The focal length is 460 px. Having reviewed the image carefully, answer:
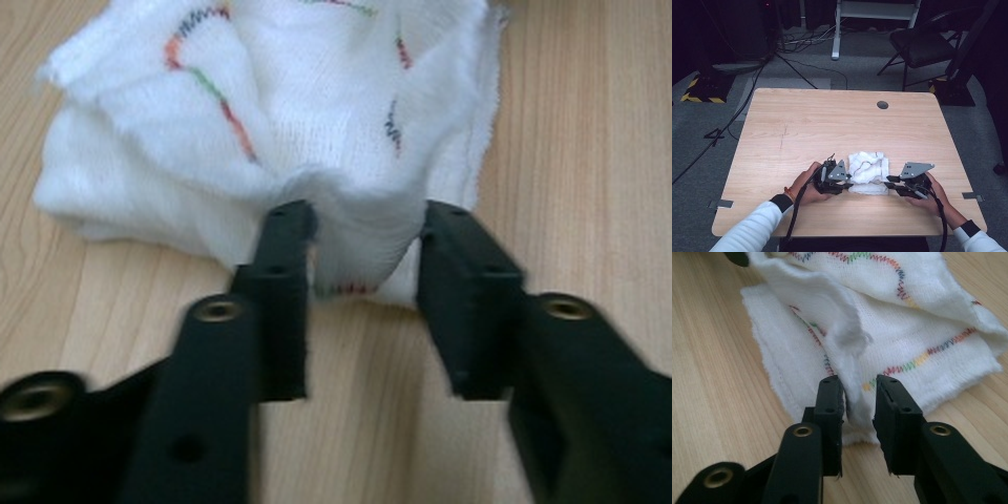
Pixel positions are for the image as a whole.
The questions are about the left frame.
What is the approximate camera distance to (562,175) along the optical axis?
0.147 meters

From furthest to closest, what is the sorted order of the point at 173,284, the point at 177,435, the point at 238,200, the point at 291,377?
1. the point at 173,284
2. the point at 238,200
3. the point at 291,377
4. the point at 177,435

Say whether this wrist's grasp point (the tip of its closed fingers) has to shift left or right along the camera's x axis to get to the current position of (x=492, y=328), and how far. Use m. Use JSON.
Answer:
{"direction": "right", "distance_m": 0.017}

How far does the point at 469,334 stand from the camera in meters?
0.077

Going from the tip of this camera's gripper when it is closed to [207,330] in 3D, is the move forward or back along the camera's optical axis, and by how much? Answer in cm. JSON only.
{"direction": "back", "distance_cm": 4.2}

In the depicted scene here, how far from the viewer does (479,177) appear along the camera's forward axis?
150mm

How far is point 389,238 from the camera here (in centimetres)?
10.0

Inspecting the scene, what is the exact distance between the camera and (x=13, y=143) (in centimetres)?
18.4

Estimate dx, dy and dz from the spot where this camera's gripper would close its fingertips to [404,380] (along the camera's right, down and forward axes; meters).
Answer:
(0.009, 0.033, 0.013)

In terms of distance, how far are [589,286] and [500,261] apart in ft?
0.225

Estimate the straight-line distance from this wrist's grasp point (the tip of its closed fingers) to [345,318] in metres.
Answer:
0.030

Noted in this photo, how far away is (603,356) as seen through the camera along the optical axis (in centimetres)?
6.3

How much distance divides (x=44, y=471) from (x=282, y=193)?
0.069 m

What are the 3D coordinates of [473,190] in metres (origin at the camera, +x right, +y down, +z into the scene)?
(0.043, -0.019, 0.143)

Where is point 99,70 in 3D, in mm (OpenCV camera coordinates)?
(-66, -51, 126)

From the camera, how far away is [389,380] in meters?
0.125

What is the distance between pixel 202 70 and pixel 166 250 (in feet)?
0.196

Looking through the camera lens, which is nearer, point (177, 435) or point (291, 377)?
point (177, 435)

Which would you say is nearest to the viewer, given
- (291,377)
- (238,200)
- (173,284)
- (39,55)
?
(291,377)

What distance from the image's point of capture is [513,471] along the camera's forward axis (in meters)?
0.112

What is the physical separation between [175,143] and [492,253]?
0.255ft

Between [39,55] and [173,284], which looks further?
[39,55]

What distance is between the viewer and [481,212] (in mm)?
144

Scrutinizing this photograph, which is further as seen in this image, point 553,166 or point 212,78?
point 553,166

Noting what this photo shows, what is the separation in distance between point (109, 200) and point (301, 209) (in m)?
0.062

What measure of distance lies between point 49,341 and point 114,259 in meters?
0.032

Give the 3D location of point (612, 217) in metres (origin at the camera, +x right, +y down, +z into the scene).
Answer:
(0.084, -0.011, 0.138)
